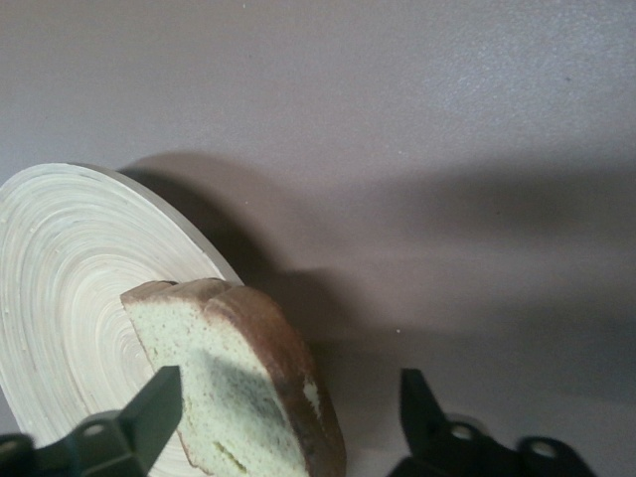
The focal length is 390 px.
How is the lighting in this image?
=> Dim, with soft dark shadows
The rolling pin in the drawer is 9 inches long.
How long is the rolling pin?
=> 9 inches
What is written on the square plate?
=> The plate is round rather than square, and no writing can be seen on it.
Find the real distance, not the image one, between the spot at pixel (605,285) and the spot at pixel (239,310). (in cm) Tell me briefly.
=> Roughly 13.3 centimetres.
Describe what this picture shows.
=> A thick piece of bread with a brown crust rests at the edge of a round, pale plate with a swirled pattern on a greyish surface, with two dark gripper fingers at the bottom of the view.
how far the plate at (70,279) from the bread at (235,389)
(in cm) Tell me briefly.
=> It's about 19.7 centimetres.
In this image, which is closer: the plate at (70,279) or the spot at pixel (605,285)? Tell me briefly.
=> Going with the spot at pixel (605,285).
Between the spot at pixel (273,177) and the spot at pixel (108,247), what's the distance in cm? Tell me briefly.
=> The distance is about 12.5 centimetres.
